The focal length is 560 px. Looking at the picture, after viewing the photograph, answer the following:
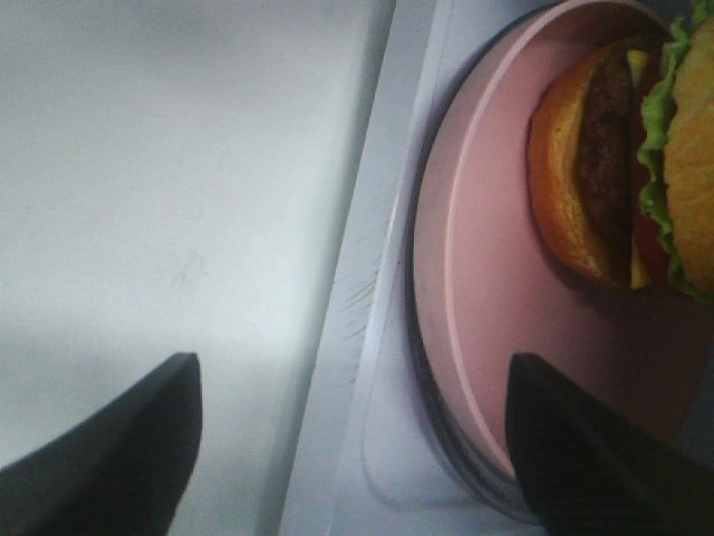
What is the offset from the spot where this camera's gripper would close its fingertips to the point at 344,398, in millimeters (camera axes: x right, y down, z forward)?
(-5, 22, 76)

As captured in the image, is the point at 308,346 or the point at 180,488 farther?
the point at 308,346

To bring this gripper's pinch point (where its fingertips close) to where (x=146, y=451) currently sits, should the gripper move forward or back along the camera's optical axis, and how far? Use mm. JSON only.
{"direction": "back", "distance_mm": 32}

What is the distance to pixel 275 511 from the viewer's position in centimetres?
23.6

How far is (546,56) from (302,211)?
117 millimetres

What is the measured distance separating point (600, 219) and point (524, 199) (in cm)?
3.2

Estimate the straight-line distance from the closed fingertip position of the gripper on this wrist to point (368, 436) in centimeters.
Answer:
8.8

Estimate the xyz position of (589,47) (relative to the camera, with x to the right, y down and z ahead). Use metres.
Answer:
(0.097, -0.083, 0.235)

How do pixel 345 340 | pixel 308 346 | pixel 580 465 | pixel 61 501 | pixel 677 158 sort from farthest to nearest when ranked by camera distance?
pixel 308 346 → pixel 345 340 → pixel 677 158 → pixel 580 465 → pixel 61 501

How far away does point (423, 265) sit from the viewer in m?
0.179

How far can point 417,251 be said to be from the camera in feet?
0.600

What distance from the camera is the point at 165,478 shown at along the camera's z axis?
97mm

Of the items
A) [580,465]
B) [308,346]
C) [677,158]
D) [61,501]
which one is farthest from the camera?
[308,346]

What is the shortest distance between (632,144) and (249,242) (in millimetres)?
145

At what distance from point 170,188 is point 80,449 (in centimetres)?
13.7

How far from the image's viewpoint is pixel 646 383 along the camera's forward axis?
0.274 m

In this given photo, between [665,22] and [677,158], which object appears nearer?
[677,158]

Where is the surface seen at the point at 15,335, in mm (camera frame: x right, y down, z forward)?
(-107, 28, 176)

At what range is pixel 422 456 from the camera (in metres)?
0.218

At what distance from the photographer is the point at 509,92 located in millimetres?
220

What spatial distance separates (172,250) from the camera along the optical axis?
20.4 cm

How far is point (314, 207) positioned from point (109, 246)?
0.272 ft

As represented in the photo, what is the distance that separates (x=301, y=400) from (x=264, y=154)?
0.105 metres

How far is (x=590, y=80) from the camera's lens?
21.1 centimetres

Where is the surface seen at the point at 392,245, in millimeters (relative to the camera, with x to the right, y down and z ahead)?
(13, 0, 201)

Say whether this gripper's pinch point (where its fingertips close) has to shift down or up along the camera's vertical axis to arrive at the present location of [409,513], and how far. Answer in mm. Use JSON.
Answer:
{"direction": "down", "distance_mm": 71}

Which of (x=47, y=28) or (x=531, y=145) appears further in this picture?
(x=531, y=145)
